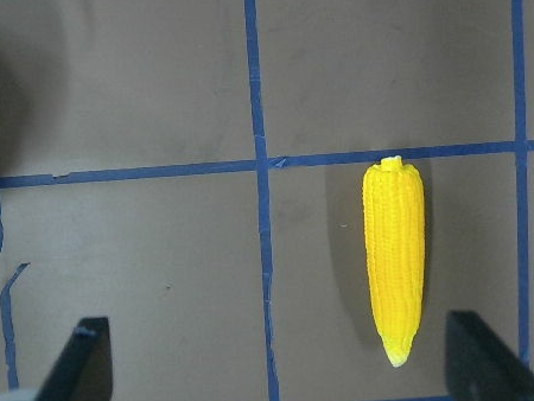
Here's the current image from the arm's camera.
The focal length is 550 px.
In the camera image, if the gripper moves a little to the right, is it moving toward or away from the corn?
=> toward
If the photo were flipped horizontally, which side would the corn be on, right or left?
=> left
